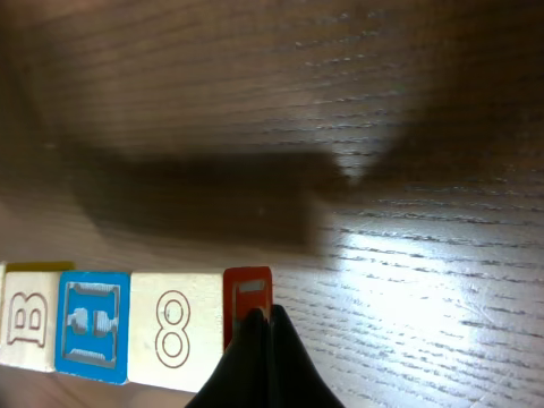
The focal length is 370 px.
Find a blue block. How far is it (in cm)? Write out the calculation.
Pixel: (92, 322)
Edge pixels: (90, 378), (94, 272)
Apparent span = sqrt((94 - 90)^2 + (378 - 272)^2) = 106 px
True span: about 3.0 cm
Distance from the camera = focal length * true span / apparent span = 370 * 3.0 / 106 = 10.5 cm
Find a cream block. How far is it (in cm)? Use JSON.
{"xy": [175, 317], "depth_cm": 9.4}
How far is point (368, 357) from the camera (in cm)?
12.9
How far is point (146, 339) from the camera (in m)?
0.097
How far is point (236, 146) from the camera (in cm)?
12.6
